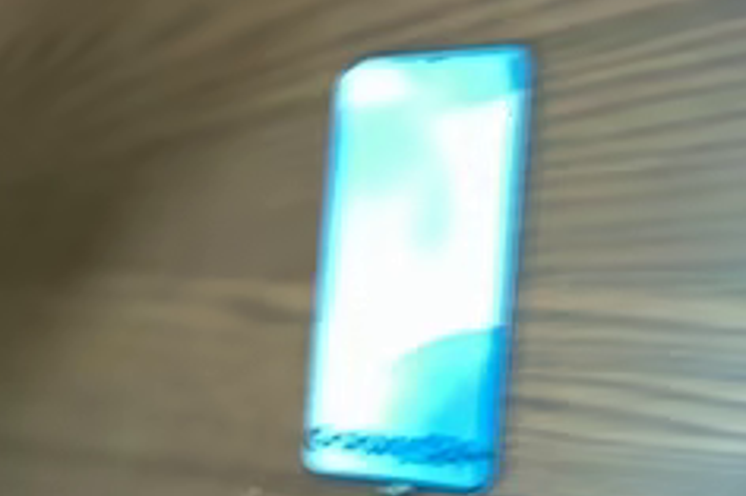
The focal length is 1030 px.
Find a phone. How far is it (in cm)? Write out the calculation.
Position in the image: (418, 254)
Endpoints: (399, 483), (437, 52)
Span in the image = √((437 − 399)² + (483 − 52)²) = 433 px
Physical span ≈ 15.9 cm
Distance = focal length × physical span ÷ span in the image = 1030 × 15.9 ÷ 433 = 37.8 cm
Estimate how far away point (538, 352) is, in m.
0.36
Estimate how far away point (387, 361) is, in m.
0.38
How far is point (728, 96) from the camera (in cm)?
33.4
